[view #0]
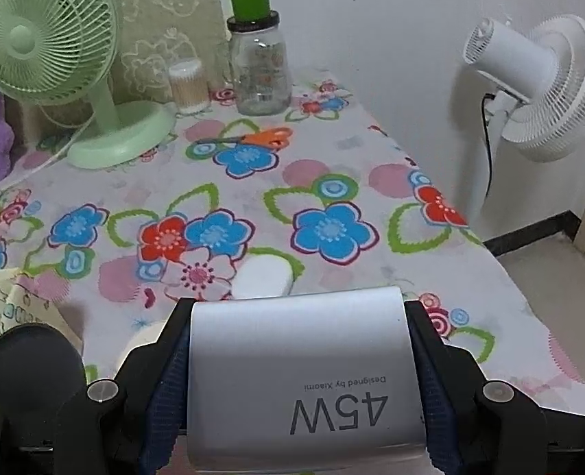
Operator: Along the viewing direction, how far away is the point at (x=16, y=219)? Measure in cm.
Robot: It's 47.1 cm away.
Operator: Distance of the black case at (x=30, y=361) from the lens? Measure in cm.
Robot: 11.8 cm.
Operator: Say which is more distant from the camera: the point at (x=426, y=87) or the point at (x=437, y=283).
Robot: It would be the point at (x=426, y=87).
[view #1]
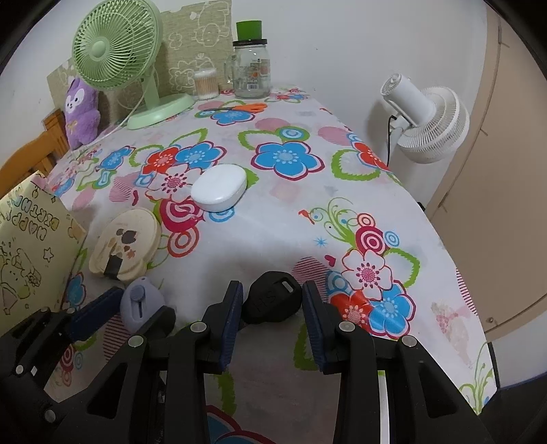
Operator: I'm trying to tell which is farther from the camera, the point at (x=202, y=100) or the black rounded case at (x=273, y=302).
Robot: Looks like the point at (x=202, y=100).
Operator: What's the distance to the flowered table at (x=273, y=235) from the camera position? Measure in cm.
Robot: Approximately 16.4 cm.
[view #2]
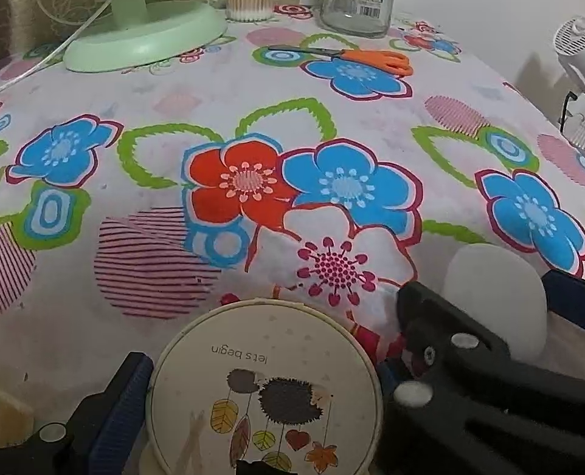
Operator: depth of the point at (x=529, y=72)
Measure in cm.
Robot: The camera is 57.8 cm from the point at (x=529, y=72).
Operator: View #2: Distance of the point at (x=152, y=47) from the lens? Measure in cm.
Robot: 28.4 cm or so.
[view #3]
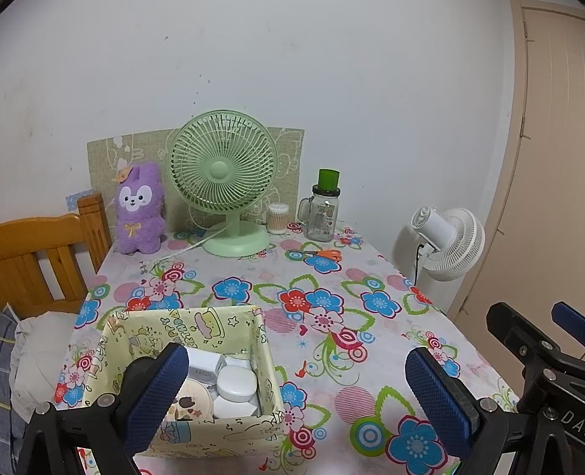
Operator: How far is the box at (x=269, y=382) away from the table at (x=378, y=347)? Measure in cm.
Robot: Around 23.0 cm.
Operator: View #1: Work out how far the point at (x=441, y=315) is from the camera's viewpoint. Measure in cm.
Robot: It's 11.4 cm away.
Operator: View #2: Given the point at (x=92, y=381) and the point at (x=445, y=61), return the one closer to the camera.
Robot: The point at (x=92, y=381) sits closer.
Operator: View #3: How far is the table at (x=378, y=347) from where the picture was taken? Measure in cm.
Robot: About 37.7 cm.
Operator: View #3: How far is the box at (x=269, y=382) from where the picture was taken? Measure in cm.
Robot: The depth is 21.8 cm.
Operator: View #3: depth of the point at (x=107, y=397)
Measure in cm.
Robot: Maybe 5.8 cm.
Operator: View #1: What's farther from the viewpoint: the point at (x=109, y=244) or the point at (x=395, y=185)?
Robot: The point at (x=395, y=185).
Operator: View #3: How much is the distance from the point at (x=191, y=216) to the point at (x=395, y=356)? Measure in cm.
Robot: About 61.7 cm, straight-line.
